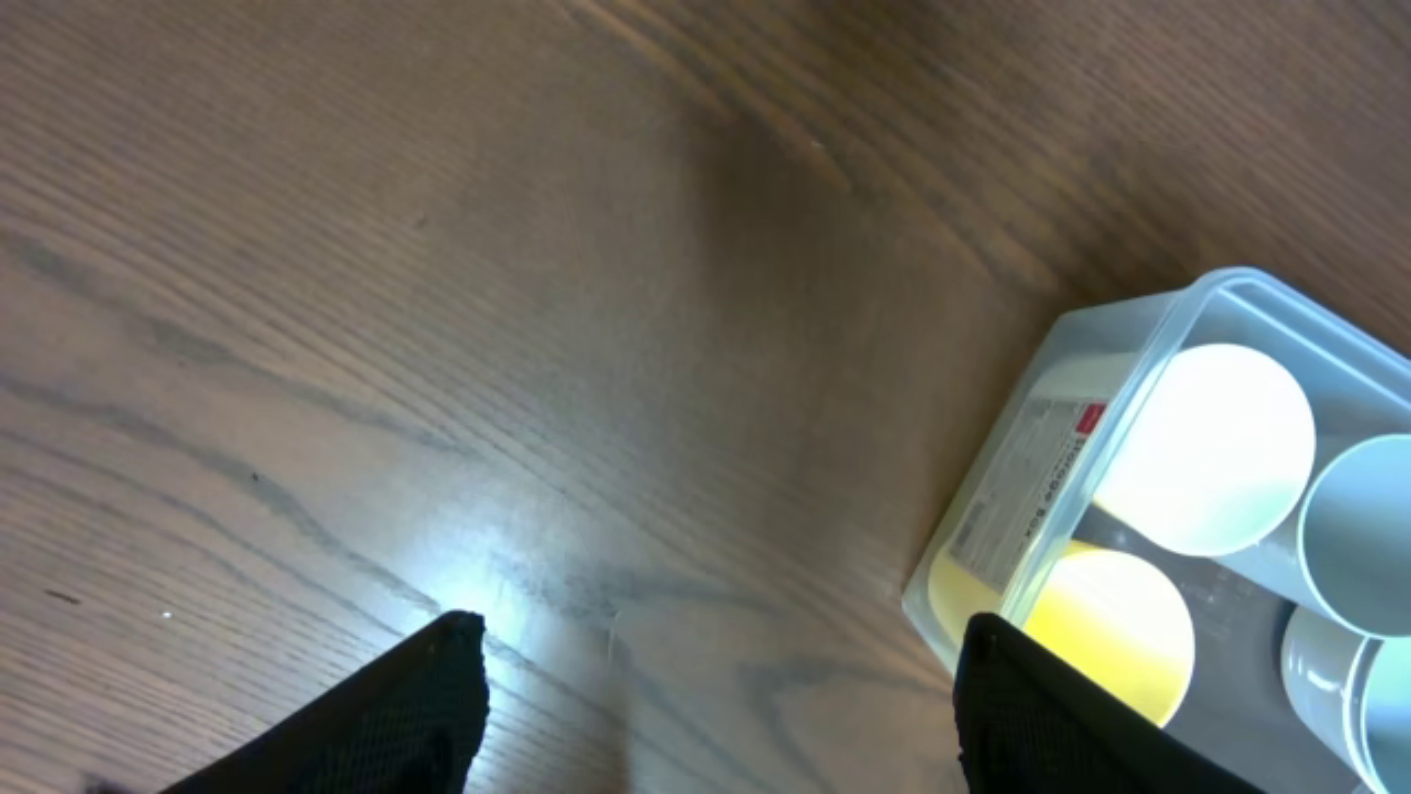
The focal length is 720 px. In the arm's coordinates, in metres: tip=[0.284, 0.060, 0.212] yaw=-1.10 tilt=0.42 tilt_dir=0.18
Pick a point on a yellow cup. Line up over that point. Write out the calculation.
Yellow cup: at (1110, 618)
Going straight down, the gripper lands at: (643, 446)
Error right in the image ~ 0.163 m
Error up in the image ~ -0.052 m
Image right, in the arm's axes = (cos(yaw), sin(yaw)) = (cos(-1.10), sin(-1.10)) = (0.454, -0.891)
Image up, in the arm's axes = (-sin(yaw), cos(yaw)) = (0.891, 0.454)
Move = error right * image right + error up * image up = 0.163 * (0.454, -0.891) + (-0.052) * (0.891, 0.454) = (0.028, -0.169) m
Goal = tip + move = (0.284, 0.060) + (0.028, -0.169) = (0.312, -0.109) m
Length of the move = sqrt(0.028**2 + (-0.169)**2) = 0.171 m
Lined up before the move (within 0.02 m)? 0.171 >= 0.02, so no
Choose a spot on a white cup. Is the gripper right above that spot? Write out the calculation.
White cup: at (1330, 561)
Going straight down, the gripper lands at: (643, 446)
Error right in the image ~ 0.254 m
Error up in the image ~ -0.034 m
Image right, in the arm's axes = (cos(yaw), sin(yaw)) = (cos(-1.10), sin(-1.10)) = (0.454, -0.891)
Image up, in the arm's axes = (-sin(yaw), cos(yaw)) = (0.891, 0.454)
Move = error right * image right + error up * image up = 0.254 * (0.454, -0.891) + (-0.034) * (0.891, 0.454) = (0.085, -0.242) m
Goal = tip + move = (0.284, 0.060) + (0.085, -0.242) = (0.369, -0.182) m
Length of the move = sqrt(0.085**2 + (-0.242)**2) = 0.256 m
Lined up (within 0.02 m)? 0.256 >= 0.02, so no
